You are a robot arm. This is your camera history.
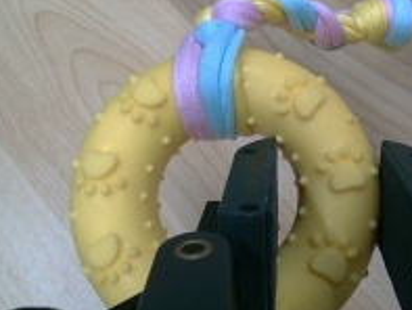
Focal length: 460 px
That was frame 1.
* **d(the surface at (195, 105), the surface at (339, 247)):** 41mm
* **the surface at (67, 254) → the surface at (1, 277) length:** 25mm
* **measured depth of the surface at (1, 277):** 178mm
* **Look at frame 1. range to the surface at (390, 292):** 147mm
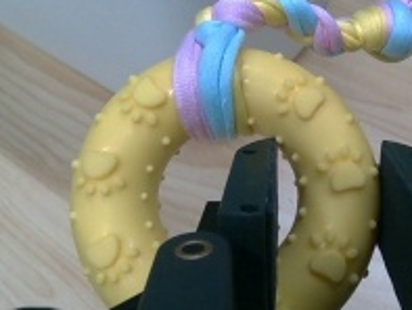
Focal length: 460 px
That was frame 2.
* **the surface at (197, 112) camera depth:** 95mm
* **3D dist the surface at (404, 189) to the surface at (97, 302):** 228mm
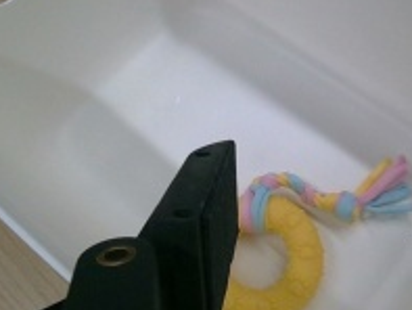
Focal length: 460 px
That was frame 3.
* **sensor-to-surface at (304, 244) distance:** 238mm
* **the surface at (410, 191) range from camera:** 245mm
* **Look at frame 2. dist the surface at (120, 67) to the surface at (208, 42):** 202mm
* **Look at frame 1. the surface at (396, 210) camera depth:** 81mm
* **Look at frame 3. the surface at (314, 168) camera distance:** 269mm
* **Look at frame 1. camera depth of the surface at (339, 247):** 87mm
